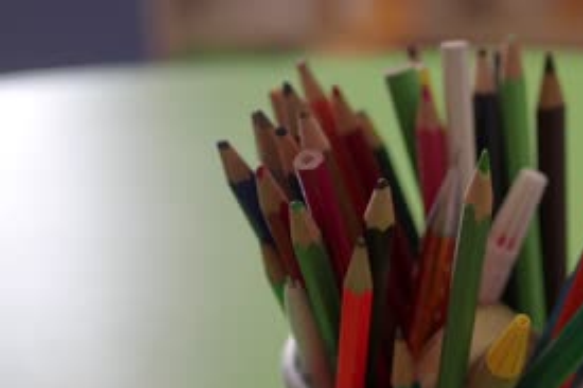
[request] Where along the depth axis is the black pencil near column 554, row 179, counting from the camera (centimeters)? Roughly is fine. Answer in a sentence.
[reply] I'd estimate 64cm.
